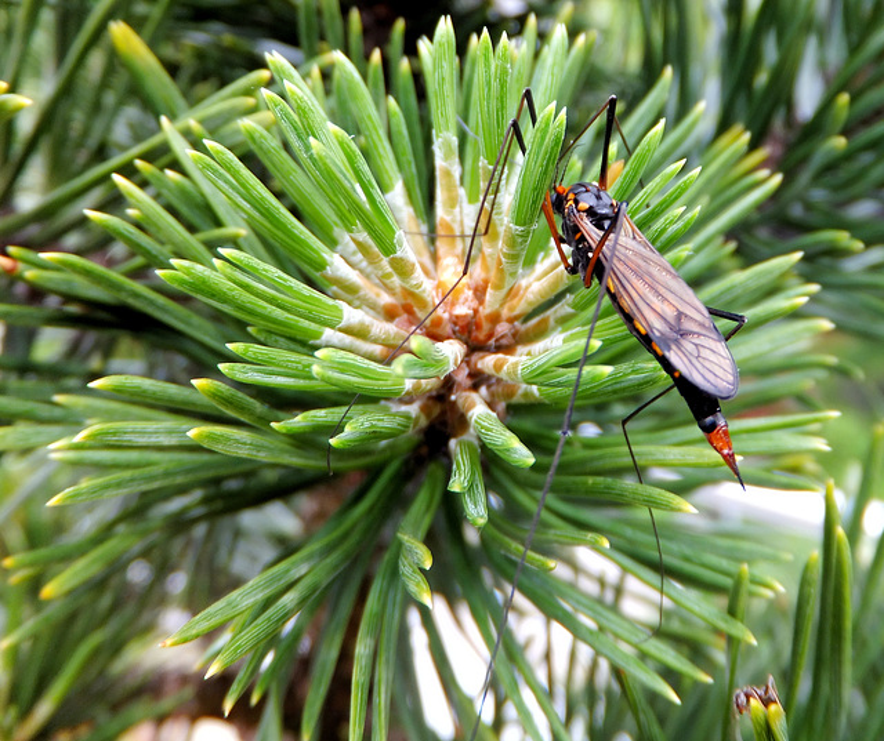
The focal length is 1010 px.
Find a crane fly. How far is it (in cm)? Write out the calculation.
Pixel: (633, 304)
Edge pixels: (600, 111), (660, 607)
Size in the image = √((660 − 600)² + (607 − 111)²) = 500 px
Real size ≈ 3.3 cm
Depth = focal length × real size / size in the image = 1010 × 3.3 / 500 = 6.7 cm
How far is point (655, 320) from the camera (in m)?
0.065
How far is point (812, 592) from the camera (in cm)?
6.2
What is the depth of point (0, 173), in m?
0.078
